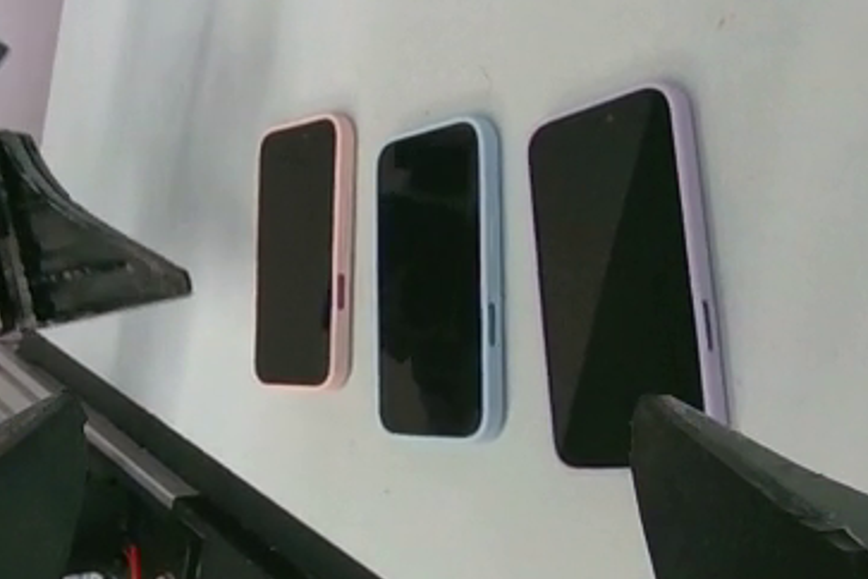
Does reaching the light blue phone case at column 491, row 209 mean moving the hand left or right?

right

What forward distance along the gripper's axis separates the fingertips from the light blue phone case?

about 21.9 cm

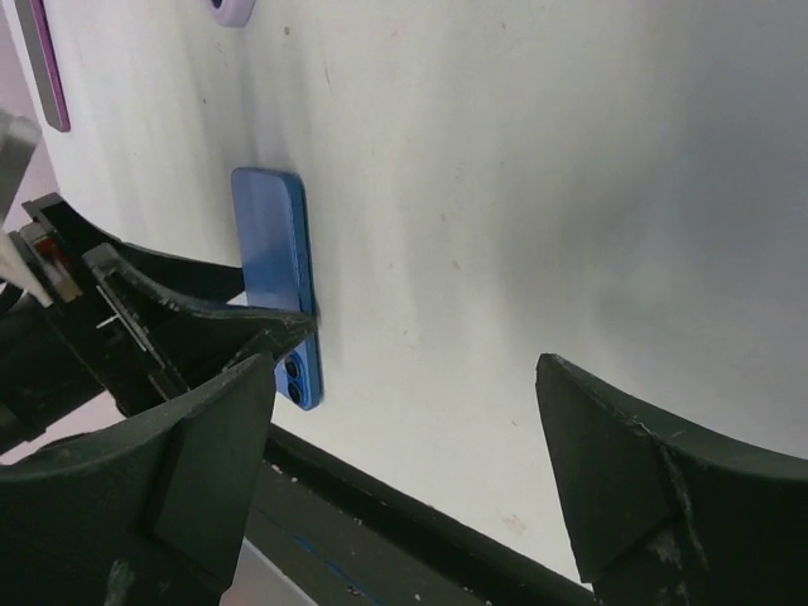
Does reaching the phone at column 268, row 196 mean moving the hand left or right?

left

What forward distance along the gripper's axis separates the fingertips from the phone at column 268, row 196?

about 14.1 cm

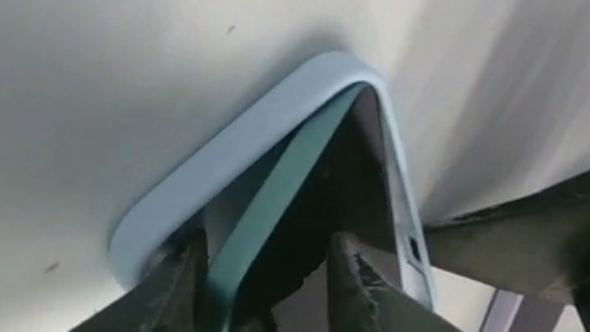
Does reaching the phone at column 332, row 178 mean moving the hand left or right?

right

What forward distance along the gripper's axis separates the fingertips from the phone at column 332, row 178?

about 1.2 cm

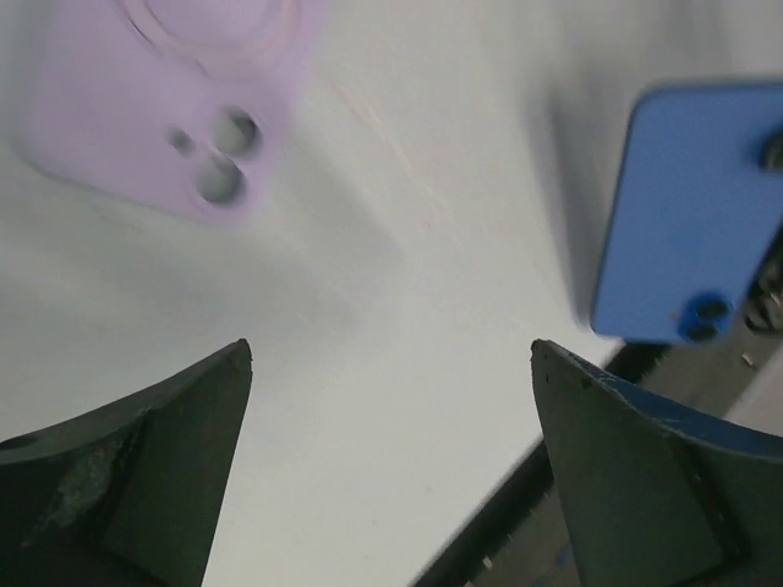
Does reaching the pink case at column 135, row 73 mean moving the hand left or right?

left

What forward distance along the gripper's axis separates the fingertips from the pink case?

about 7.2 cm

